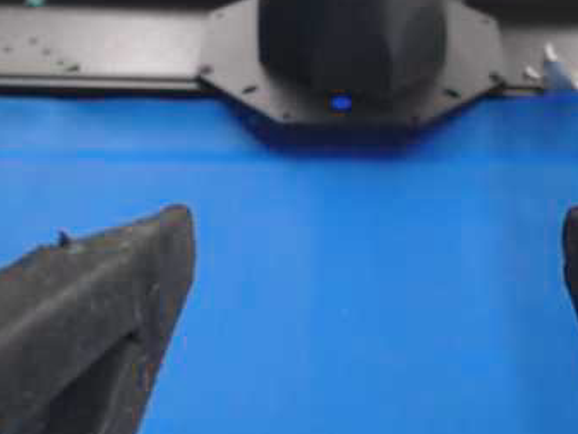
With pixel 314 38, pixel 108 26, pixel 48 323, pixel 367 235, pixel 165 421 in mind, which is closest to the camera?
pixel 48 323

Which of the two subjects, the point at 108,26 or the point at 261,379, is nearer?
the point at 261,379

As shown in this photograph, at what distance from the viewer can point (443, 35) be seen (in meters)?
0.699

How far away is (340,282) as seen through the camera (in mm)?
572

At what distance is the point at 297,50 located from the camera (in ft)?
2.220

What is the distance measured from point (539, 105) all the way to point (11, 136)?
0.330m

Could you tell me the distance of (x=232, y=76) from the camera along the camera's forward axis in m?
0.695

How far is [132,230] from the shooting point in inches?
5.89

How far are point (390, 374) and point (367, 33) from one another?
0.231 metres

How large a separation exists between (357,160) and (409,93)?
57 millimetres

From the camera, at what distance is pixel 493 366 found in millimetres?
523

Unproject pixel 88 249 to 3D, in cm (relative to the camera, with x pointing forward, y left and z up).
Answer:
(14.0, 2.5, -0.4)

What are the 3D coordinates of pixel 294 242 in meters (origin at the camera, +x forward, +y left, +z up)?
(0.598, -0.003, -0.014)

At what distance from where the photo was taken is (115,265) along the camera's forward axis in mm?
136

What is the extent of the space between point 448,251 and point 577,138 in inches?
5.55

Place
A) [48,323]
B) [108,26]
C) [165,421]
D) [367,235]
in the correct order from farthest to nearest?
1. [108,26]
2. [367,235]
3. [165,421]
4. [48,323]

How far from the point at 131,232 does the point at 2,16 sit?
71.2 cm

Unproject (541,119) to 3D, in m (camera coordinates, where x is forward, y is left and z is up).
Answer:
(0.680, -0.159, 0.062)

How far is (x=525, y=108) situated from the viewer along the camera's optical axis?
2.244 ft

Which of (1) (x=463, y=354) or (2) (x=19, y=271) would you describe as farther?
(1) (x=463, y=354)

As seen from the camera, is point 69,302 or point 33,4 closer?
point 69,302

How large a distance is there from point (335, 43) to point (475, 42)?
0.118m

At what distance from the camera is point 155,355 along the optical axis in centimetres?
15.3
